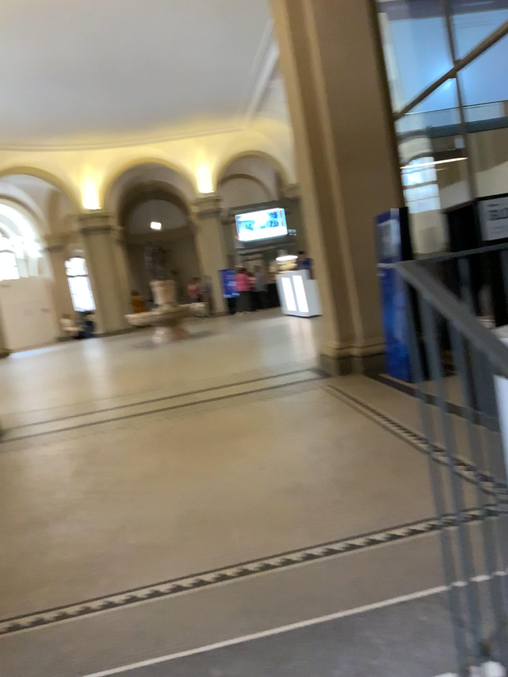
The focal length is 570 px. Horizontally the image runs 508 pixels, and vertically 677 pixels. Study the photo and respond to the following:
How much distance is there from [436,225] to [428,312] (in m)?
2.59

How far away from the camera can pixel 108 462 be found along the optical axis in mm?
3732

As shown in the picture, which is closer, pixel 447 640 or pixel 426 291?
pixel 426 291

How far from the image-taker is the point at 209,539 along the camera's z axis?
232 cm

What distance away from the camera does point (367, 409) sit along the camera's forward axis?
3.97 metres

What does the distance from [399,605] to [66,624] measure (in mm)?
1092

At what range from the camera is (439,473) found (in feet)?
8.03

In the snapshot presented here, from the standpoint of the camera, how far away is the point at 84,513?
2.88 metres

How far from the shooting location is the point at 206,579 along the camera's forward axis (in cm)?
201

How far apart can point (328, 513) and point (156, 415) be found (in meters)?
2.85

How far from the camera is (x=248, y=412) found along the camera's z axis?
4.48m

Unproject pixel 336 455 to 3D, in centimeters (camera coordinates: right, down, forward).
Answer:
(45, 65, 312)

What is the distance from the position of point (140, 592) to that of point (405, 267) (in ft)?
4.89

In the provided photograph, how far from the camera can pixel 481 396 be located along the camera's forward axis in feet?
3.44

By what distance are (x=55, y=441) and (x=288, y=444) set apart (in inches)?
84.2

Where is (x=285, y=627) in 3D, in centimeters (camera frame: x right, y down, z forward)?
(9, 85, 166)

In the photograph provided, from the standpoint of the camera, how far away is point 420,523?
82.4 inches

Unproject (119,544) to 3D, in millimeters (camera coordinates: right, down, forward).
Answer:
(-583, 894, 2430)

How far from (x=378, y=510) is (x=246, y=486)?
0.78 m
